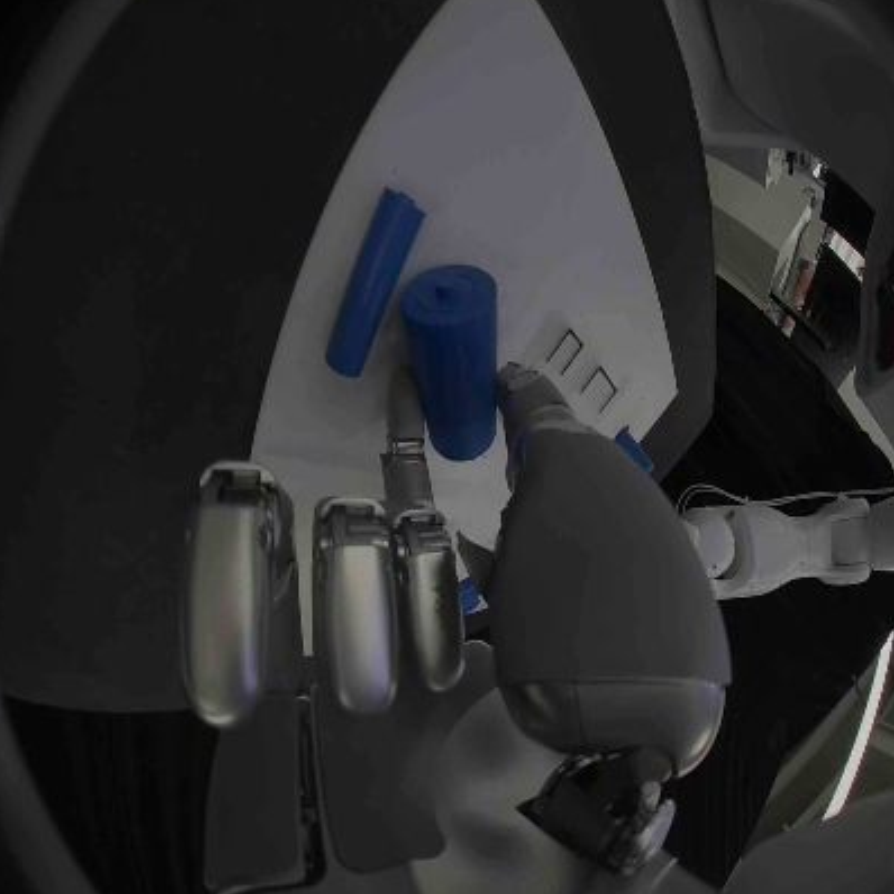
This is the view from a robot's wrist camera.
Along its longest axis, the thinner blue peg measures 0.05m.
